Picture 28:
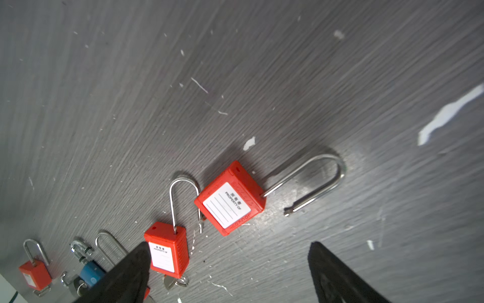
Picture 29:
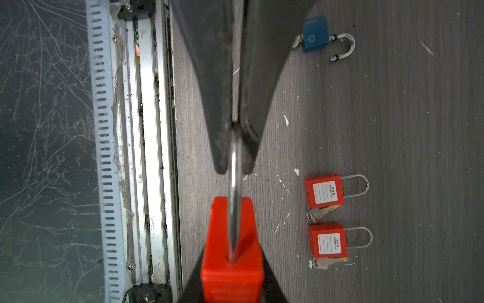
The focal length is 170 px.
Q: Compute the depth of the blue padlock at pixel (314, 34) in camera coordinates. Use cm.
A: Somewhere near 24.0 cm.
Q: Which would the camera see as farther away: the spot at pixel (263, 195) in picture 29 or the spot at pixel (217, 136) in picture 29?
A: I'd go with the spot at pixel (263, 195) in picture 29.
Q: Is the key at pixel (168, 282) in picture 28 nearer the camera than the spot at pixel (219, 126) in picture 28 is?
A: No
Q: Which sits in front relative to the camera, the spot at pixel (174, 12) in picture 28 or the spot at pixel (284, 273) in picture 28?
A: The spot at pixel (174, 12) in picture 28.
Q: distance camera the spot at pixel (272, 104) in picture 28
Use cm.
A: Close to 11.8 cm.
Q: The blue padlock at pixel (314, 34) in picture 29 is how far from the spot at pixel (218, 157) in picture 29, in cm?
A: Estimated: 26.9 cm.
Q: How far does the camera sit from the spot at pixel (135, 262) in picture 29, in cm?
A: 28.8 cm, roughly.
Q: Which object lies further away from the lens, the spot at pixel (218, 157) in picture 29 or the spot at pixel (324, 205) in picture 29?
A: Farther: the spot at pixel (324, 205) in picture 29
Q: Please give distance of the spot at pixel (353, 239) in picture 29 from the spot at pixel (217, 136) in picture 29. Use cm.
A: It's about 30.7 cm.
